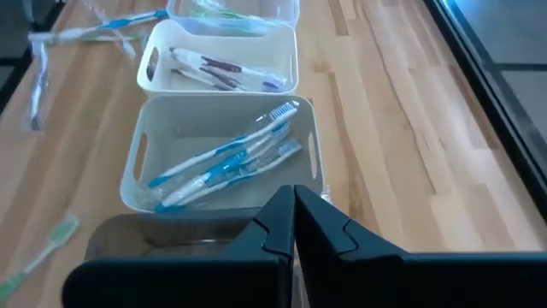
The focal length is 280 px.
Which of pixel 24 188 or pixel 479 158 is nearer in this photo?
pixel 24 188

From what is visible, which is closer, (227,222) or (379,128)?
(227,222)

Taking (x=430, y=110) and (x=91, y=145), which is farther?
(x=430, y=110)

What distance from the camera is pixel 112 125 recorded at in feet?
1.280

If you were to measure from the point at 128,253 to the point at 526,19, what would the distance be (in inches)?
114.65

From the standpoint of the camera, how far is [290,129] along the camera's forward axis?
0.343m

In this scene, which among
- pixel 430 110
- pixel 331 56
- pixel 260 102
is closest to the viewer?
pixel 260 102

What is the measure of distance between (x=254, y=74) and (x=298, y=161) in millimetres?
126

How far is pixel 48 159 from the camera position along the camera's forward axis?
1.176 feet

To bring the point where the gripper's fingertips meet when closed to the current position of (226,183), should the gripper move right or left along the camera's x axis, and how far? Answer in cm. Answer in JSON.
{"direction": "left", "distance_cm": 6.4}

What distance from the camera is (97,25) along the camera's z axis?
0.498 meters

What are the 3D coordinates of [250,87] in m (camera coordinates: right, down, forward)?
(-0.028, -0.084, 0.368)

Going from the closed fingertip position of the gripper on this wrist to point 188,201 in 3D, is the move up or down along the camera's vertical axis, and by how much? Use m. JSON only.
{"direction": "down", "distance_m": 0.037}

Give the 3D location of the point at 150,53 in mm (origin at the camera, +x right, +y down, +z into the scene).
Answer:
(-160, -129, 366)

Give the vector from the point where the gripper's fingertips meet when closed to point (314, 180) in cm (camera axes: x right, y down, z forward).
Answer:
(3.5, 1.2, 18.6)

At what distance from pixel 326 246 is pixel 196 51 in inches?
16.13

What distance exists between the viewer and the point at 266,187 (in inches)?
13.66

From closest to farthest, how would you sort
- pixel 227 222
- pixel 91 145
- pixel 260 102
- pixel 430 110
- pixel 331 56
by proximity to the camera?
pixel 227 222, pixel 260 102, pixel 91 145, pixel 430 110, pixel 331 56

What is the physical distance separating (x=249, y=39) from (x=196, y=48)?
0.080 m

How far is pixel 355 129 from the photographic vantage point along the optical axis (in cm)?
40.7

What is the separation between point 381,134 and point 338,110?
0.071 meters

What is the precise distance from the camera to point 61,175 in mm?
348

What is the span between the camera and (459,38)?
0.504 meters

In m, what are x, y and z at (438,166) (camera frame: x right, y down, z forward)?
(0.229, 0.020, 0.381)

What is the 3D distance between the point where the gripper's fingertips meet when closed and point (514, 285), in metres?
0.076

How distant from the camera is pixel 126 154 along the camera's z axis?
1.207 ft

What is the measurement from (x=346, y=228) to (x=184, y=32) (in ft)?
1.355
